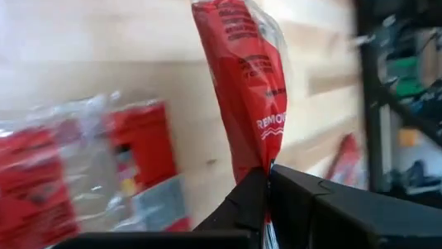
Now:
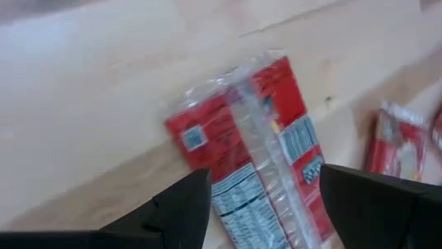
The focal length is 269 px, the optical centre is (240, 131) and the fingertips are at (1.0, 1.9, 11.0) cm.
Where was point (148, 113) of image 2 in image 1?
out of view
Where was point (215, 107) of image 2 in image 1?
[30, 144]
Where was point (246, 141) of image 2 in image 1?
[75, 202]
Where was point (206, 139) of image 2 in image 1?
out of view
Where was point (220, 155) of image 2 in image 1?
[19, 220]
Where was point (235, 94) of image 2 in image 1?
[74, 133]
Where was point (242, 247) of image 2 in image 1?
out of view
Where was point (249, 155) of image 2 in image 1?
[74, 224]
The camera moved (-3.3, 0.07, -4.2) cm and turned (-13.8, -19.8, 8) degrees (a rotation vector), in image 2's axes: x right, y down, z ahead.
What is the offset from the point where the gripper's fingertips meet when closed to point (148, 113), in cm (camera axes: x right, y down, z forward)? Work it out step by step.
Same point in image 1: out of view, so can't triangulate
Depth ≈ 17.3 cm
Right of the camera = (x - centre x) × depth / focal length = (148 - 240) × 17.3 / 269 = -5.9 cm
Down from the camera = (y - centre y) × depth / focal length = (113 - 131) × 17.3 / 269 = -1.2 cm
Offset = (right, down, depth) - fingertips = (-5.9, -1.2, 17.3) - (1.0, 1.9, 11.0) = (-6.9, -3.1, 6.3) cm
Would the fingertips close on that exact spot? no
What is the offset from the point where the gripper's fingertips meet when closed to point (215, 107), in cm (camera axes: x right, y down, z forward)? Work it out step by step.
Same point in image 1: (30, 144)
Lens distortion: small
Corrected for the turn = (30, 144) rotated by (13.8, 19.8, -8) degrees = (150, 100)
Shift in x = 150 - 215 = -65 px
Pixels from centre = 150 - 240 = -90 px
Depth = (focal length × move right - pixels from centre × move ahead) / shift = (269 × (-3.3) - (-90) × (-4.2)) / (-65) = (-887.7 - 378) / (-65) = -1265.7 / (-65) = 19.5 cm
Right of the camera = (x - centre x) × depth / focal length = (215 - 240) × 19.5 / 269 = -1.8 cm
Down from the camera = (y - centre y) × depth / focal length = (107 - 131) × 19.5 / 269 = -1.7 cm
Offset = (right, down, depth) - fingertips = (-1.8, -1.7, 19.5) - (1.0, 1.9, 11.0) = (-2.8, -3.6, 8.5) cm
Would the fingertips close on that exact spot? no
